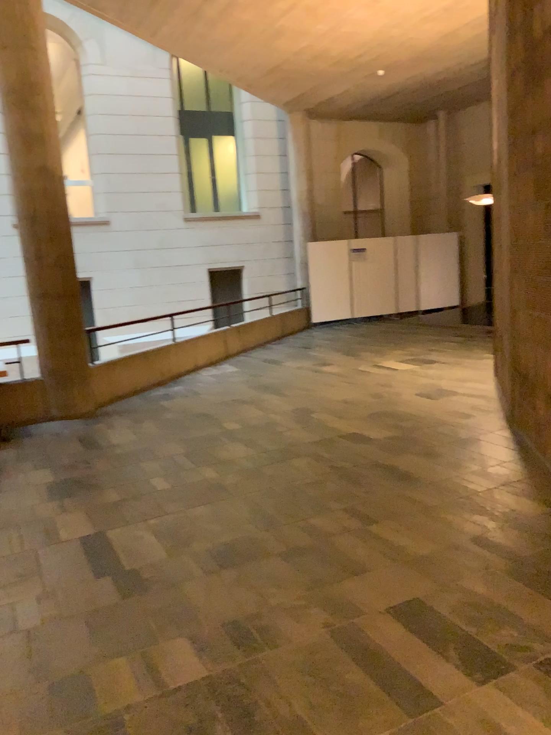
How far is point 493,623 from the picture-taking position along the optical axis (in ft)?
8.44

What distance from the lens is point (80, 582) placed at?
126 inches

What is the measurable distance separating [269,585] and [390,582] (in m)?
0.58

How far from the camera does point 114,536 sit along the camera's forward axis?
370 cm

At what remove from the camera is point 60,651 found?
8.58 ft

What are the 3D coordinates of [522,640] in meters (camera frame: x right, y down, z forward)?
(0.98, 1.10, 2.45)

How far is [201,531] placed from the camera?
3689 millimetres

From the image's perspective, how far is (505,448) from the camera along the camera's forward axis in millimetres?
4676

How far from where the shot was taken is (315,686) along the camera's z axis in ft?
7.48

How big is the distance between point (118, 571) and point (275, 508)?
1101 millimetres

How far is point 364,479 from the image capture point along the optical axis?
14.2ft

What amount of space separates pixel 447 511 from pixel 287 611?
4.52 feet

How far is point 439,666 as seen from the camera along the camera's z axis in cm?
234

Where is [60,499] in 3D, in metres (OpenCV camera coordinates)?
(-1.55, 0.96, 4.39)

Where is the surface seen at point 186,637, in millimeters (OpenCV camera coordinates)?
(-388, 1172, 2635)
